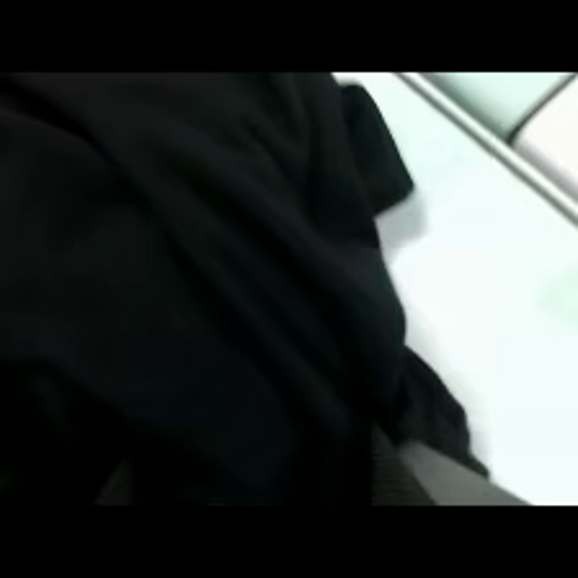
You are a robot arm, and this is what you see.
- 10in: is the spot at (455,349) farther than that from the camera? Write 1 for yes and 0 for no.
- 0
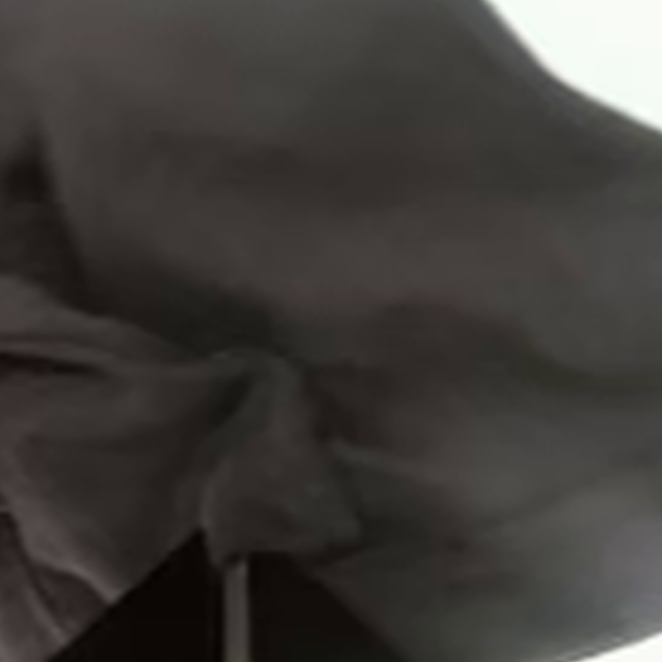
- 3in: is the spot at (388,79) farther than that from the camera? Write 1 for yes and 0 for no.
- 1
